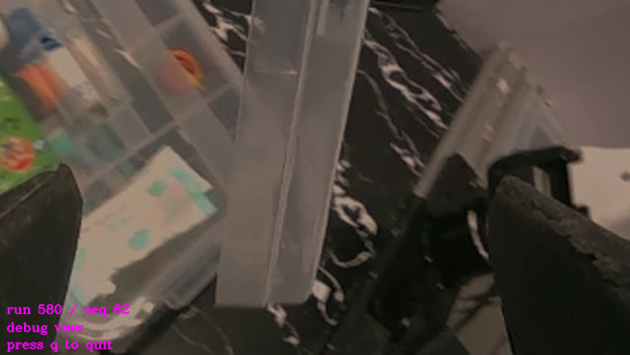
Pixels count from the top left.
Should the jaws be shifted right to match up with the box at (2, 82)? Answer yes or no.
no

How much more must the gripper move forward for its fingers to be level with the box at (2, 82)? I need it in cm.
approximately 13.5 cm

